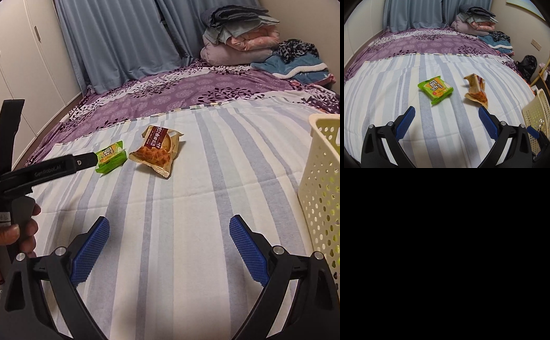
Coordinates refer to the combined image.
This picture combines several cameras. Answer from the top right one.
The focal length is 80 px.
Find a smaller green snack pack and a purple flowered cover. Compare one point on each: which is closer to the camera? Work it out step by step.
Smaller green snack pack: at (436, 89), depth ≈ 20.0 cm
Purple flowered cover: at (428, 43), depth ≈ 59.8 cm
Comparison: 20.0 < 59.8
Closer: smaller green snack pack
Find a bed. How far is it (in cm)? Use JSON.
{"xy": [447, 129], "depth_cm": 15.8}
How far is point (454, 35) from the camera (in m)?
0.874
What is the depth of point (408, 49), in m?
0.508
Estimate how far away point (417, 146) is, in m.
0.122
